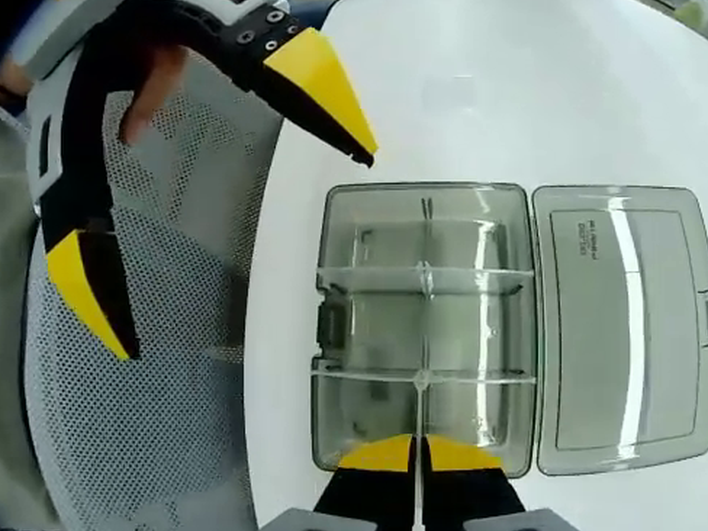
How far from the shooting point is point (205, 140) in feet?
0.764

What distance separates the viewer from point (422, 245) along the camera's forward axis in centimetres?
20.4

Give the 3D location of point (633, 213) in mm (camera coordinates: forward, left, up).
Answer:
(125, -163, 38)

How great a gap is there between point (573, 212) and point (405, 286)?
11.4 cm

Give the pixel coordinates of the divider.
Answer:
(420, 425)

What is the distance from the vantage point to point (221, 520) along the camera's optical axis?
0.568ft

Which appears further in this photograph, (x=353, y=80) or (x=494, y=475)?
(x=353, y=80)

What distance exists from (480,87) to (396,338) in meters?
0.238

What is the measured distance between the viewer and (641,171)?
0.569 ft

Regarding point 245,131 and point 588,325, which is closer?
point 588,325

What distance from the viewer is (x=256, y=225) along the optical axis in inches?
10.83

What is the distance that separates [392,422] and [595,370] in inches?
5.08

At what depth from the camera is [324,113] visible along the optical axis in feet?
0.272

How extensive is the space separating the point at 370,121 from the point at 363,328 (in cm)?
17.7

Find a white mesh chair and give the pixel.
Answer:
(138,382)

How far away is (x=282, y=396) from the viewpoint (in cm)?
20.3

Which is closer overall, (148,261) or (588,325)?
(588,325)

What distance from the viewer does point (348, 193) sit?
0.180m

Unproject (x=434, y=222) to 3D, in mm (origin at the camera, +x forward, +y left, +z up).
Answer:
(206, -55, 30)
